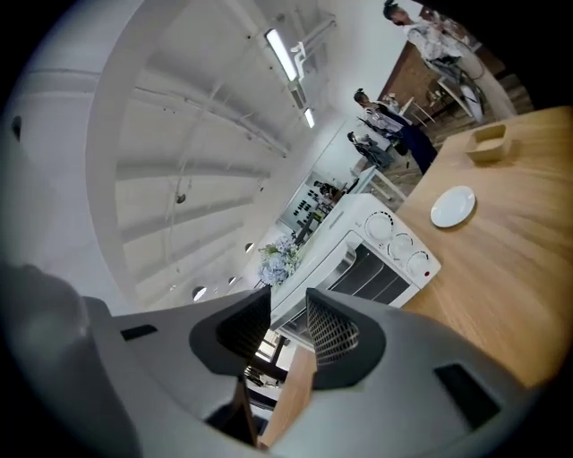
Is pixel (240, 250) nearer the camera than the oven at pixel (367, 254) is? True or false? False.
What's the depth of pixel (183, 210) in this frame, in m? Roughly 3.090 meters.
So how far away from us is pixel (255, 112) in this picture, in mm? Roughly 2629 millimeters.
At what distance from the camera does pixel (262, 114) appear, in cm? Roughly 287.0 centimeters.
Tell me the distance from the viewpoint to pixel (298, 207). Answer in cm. Roughly 665.2 centimeters.
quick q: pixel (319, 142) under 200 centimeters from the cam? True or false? False.
